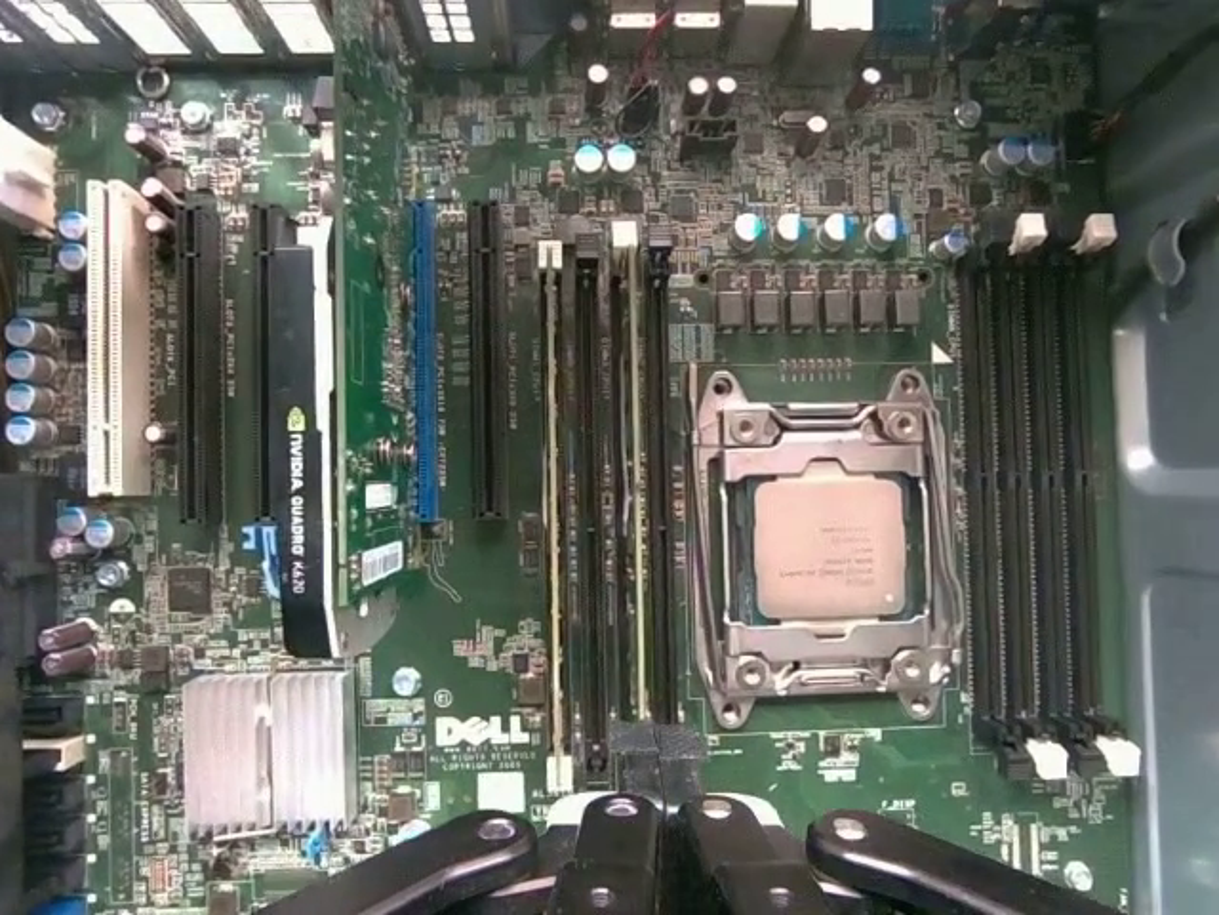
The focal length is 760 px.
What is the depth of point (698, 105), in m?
0.217
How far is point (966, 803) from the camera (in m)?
0.220
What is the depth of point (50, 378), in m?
0.211
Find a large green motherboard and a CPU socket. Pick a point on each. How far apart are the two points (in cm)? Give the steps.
Large green motherboard: at (547, 319), depth ≈ 20.7 cm
CPU socket: at (823, 567), depth ≈ 21.4 cm
Difference in the image plane ≈ 10.4 cm
Depth difference = 21.4 - 20.7 = 0.7 cm
Distance = sqrt(difference in the image plane^2 + depth difference^2) = sqrt(10.4^2 + 0.7^2) = 10.4 cm
